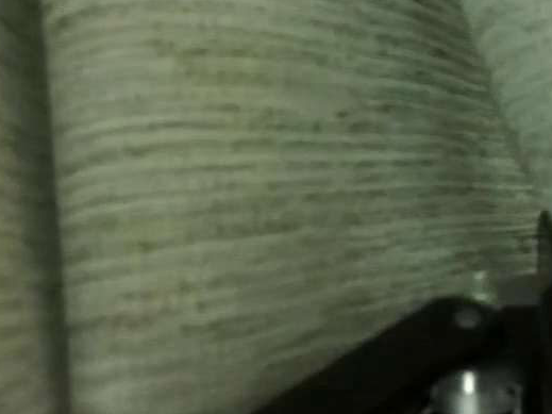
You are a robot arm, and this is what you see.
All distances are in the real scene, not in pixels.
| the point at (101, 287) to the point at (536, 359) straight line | 6.1cm |
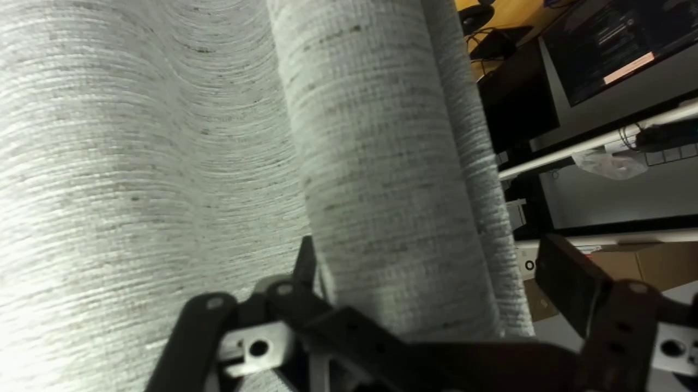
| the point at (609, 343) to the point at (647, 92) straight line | 151.8cm |
